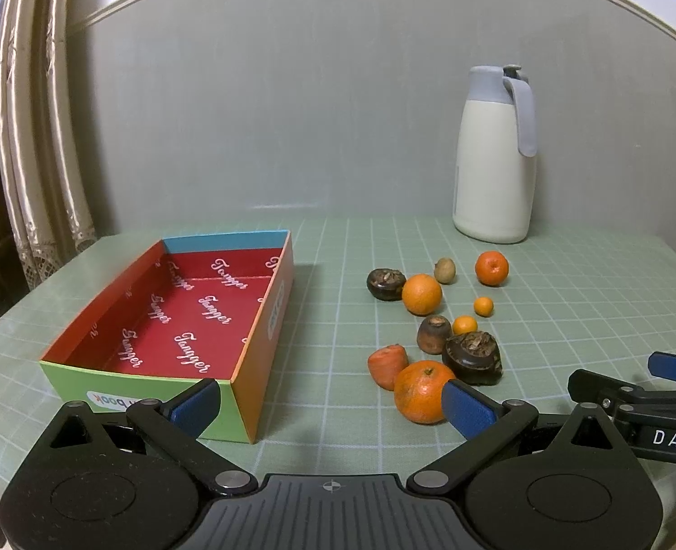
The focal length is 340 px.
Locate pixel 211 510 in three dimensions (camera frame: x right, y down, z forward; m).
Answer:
(-0.022, 0.042, 0.046)

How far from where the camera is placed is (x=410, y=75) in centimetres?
47.6

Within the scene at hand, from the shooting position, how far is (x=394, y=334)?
0.282 metres

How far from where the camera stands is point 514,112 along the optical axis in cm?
36.5

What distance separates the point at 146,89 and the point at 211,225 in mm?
318

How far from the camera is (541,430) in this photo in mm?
77

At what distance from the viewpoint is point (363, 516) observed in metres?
0.048

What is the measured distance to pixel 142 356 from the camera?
255 millimetres

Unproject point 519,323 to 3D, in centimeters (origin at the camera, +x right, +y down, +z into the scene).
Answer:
(17.2, 4.3, 28.4)

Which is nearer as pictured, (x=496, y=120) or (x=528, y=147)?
(x=528, y=147)

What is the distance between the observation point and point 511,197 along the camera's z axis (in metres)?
0.417

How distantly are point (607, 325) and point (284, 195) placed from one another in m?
0.531

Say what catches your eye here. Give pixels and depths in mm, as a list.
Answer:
- colourful open box [174, 322]: 301 mm
- brownish fruit [444, 270]: 346 mm
- white thermos jug [495, 160]: 402 mm

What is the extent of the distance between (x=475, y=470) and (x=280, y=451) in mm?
149

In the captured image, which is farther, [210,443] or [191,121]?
[191,121]

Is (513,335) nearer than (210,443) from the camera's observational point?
No

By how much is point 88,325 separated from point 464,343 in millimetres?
301

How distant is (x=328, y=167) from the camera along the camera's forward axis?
0.560 m
